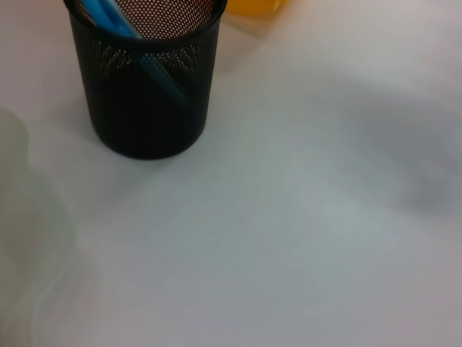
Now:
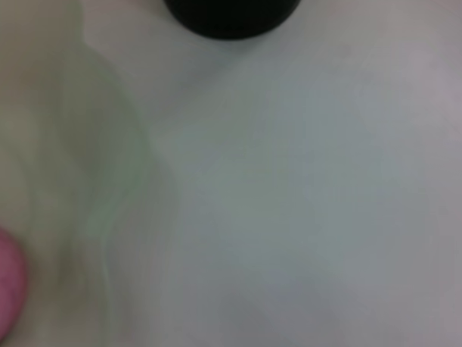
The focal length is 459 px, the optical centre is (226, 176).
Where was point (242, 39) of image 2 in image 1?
[157, 160]
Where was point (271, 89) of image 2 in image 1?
[180, 198]
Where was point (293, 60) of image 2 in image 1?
[198, 176]
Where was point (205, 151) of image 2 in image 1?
[122, 250]
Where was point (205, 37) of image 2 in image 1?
[126, 157]
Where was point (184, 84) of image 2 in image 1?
[107, 194]
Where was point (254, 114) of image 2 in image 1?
[166, 218]
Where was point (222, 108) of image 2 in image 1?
[139, 214]
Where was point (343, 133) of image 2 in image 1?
[238, 234]
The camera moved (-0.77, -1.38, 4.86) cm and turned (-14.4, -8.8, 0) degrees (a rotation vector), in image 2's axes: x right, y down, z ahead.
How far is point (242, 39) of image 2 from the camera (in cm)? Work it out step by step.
Same point in image 1: (157, 160)
Lens distortion: small
Corrected for the turn = (157, 160) rotated by (14.4, 8.8, 0) degrees = (227, 42)
Shift in x = 227 − 242 = -15 px
Pixels from centre = 227 − 226 = 1 px
Depth = (focal length × move right − pixels from centre × move ahead) / shift = (459 × (-0.77) − 1 × 4.86) / (-15) = (-353.43 − 4.86) / (-15) = -358.29 / (-15) = 23.9 cm
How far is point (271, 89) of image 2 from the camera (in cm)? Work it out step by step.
Same point in image 1: (180, 198)
Lens distortion: small
Corrected for the turn = (180, 198) rotated by (14.4, 8.8, 0) degrees = (251, 81)
Shift in x = 251 − 271 = -20 px
Pixels from centre = 251 − 226 = 25 px
Depth = (focal length × move right − pixels from centre × move ahead) / shift = (459 × (-0.77) − 25 × 4.86) / (-20) = (-353.43 − 121.5) / (-20) = -474.93 / (-20) = 23.7 cm
